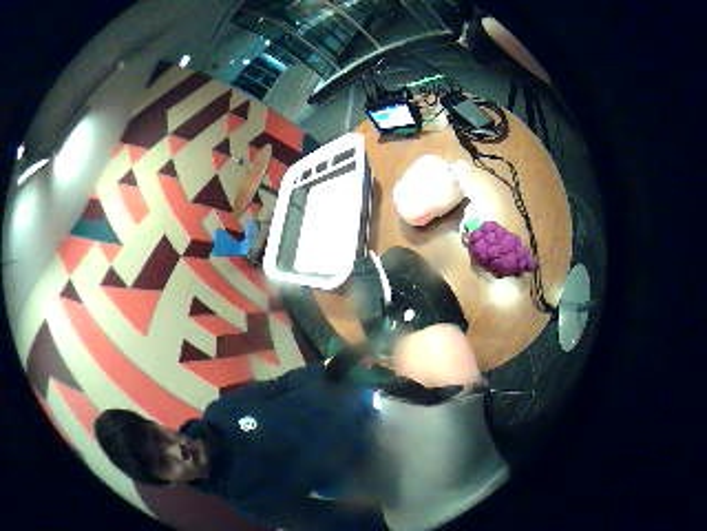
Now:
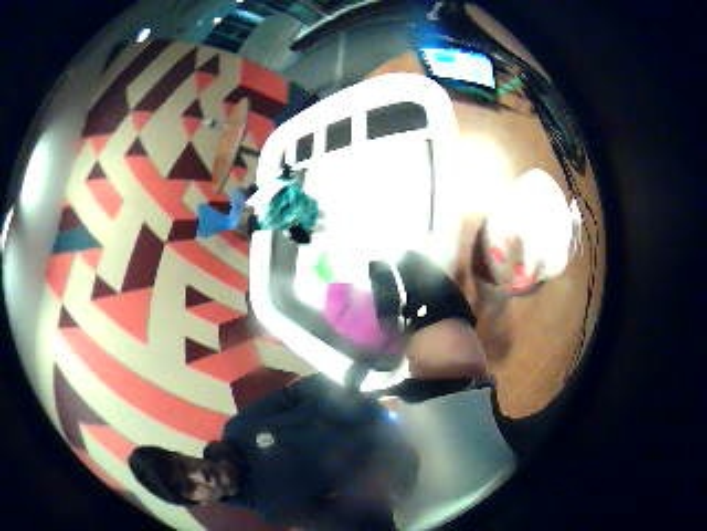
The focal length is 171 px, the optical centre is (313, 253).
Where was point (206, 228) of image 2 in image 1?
[220, 251]
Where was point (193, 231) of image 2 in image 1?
[207, 251]
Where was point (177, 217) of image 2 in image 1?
[195, 237]
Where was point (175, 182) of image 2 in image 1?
[198, 206]
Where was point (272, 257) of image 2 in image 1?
[283, 237]
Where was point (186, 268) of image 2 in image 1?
[196, 282]
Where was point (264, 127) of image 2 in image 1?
[281, 171]
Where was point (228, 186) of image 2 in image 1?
[244, 218]
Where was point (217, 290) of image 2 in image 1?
[221, 306]
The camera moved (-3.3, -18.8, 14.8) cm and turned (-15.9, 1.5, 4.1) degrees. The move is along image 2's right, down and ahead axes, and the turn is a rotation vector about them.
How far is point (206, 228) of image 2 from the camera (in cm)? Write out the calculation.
Same point in image 1: (220, 251)
Lens distortion: too large to triangulate
Estimated depth ≈ 144.3 cm
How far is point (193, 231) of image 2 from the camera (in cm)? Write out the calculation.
Same point in image 1: (207, 251)
Lens distortion: too large to triangulate
Estimated depth ≈ 162.6 cm
